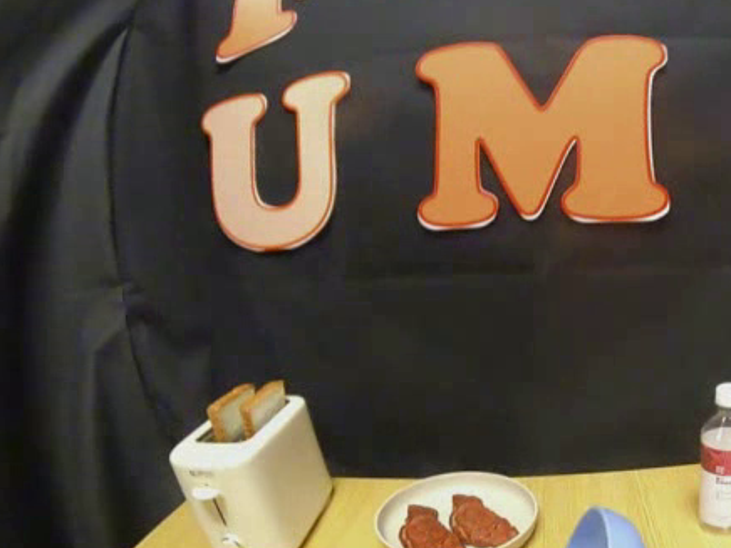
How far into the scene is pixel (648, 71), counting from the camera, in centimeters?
About 62.5 centimeters
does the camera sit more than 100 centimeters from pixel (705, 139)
No
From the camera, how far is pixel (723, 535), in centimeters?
About 42.2 centimeters
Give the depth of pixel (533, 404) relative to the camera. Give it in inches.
About 29.3 inches
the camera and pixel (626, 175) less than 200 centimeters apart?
Yes
